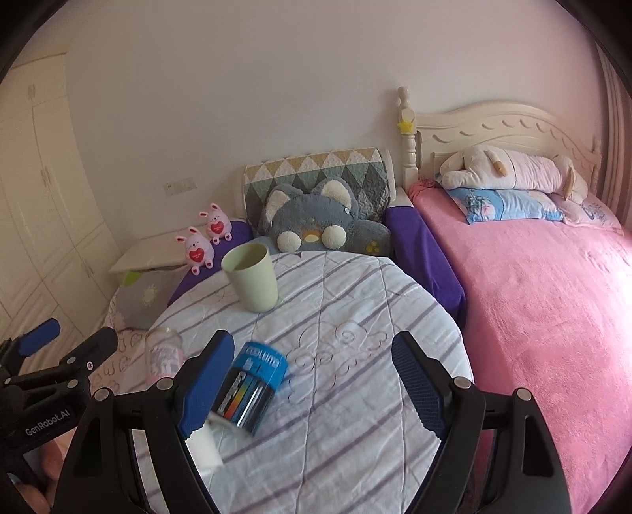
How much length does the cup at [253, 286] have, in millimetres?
Maybe 119 millimetres.
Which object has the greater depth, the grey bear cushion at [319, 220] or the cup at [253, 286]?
The grey bear cushion is the more distant one.
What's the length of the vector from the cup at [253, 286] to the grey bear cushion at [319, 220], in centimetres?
Around 62.0 centimetres, point to point.
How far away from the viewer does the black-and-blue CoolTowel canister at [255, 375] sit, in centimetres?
Looks like 25.0 centimetres.
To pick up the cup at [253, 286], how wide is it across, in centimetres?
roughly 7.0 centimetres
